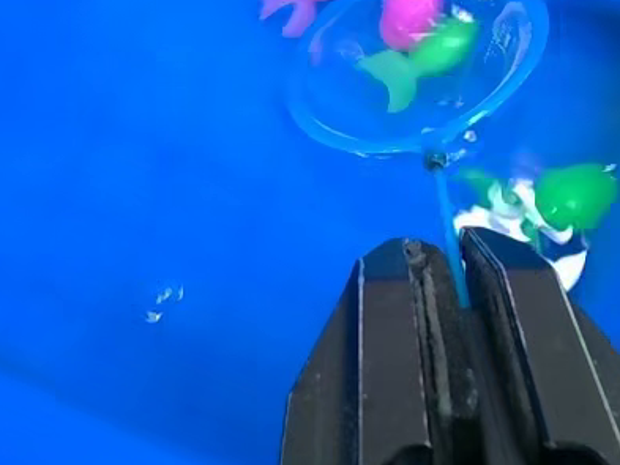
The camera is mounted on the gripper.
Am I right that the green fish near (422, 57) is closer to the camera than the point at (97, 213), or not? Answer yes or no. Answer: Yes
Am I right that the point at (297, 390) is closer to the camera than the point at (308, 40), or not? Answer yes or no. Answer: Yes
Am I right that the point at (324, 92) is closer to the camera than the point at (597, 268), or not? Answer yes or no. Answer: No
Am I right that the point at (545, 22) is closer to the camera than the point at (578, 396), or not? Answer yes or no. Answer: No
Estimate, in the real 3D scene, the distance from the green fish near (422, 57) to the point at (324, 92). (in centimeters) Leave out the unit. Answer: 3.0
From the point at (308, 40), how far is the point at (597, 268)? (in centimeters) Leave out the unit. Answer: 10.5
